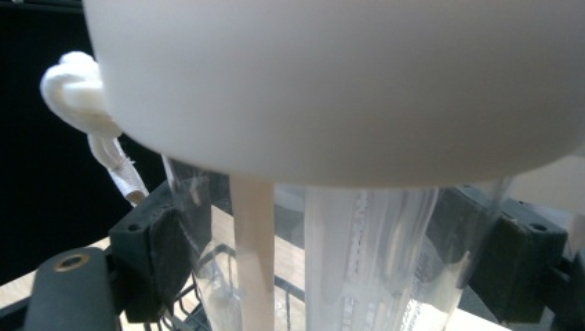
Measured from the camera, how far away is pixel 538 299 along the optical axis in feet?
0.228

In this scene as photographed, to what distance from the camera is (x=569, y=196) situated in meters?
1.193

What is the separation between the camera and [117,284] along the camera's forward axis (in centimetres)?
6.5

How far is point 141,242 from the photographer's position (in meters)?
0.066

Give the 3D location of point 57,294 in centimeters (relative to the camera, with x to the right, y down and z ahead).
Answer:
(-4.2, 2.3, 5.4)

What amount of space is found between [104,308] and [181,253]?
0.092 ft

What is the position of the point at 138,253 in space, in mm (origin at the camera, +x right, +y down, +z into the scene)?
(-34, 20, 67)

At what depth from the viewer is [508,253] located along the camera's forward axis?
69 millimetres

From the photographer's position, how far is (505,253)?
7.0 centimetres

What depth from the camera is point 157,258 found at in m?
0.069

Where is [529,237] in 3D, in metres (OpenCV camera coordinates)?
(0.052, 0.016, 0.065)

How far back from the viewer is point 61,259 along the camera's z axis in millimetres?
62

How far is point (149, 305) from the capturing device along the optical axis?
70 millimetres
